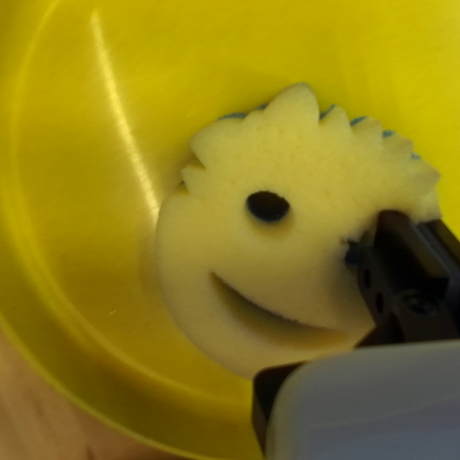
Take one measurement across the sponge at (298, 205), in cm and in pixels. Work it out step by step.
Real size: about 10.1 cm
Edge pixels: (209, 355), (350, 119)
Size in the image = sqrt((350 - 209)^2 + (355 - 119)^2) = 275 px
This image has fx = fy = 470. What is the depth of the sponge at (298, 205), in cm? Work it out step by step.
Distance = focal length * real size / size in the image = 470 * 10.1 / 275 = 17.3 cm
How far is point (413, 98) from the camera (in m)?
0.177
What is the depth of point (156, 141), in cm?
19.2
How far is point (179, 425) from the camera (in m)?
0.217
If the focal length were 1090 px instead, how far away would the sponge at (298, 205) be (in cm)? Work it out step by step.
Distance = focal length * real size / size in the image = 1090 * 10.1 / 275 = 40.0 cm
